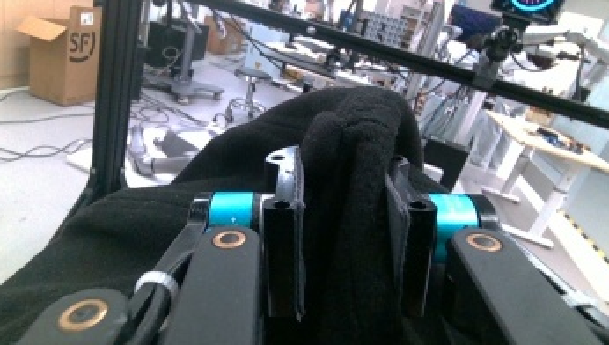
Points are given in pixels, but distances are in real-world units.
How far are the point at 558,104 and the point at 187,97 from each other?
305.5cm

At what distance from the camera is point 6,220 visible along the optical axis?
1431 millimetres

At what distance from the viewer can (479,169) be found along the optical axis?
3.67m

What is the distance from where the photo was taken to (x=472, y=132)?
3497 millimetres

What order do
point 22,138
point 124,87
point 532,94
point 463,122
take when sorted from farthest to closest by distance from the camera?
point 463,122, point 22,138, point 124,87, point 532,94

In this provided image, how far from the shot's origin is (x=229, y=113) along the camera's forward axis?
10.538 ft

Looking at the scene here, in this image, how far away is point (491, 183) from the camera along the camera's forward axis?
3529 mm

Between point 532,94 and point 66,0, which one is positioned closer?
point 532,94

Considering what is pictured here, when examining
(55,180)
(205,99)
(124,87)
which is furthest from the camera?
(205,99)

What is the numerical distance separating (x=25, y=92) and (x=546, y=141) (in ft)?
11.80

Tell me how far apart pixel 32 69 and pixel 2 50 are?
188mm

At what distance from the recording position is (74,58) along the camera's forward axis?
2.46m

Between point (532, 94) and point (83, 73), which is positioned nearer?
point (532, 94)

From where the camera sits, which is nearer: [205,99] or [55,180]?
[55,180]

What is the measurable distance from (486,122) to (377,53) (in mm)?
2987

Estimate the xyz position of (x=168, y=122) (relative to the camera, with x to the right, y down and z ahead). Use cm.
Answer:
(-100.5, -37.0, 278.2)

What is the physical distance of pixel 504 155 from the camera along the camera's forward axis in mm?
3577

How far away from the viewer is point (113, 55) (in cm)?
112.7

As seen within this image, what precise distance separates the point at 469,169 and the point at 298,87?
2.22 m

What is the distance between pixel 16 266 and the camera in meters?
1.26

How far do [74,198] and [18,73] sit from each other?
1475 millimetres

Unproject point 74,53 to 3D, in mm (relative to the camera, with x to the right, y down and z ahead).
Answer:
(-1511, -782, 2444)

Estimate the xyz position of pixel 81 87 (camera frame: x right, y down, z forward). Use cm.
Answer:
(-155.0, -59.4, 259.7)
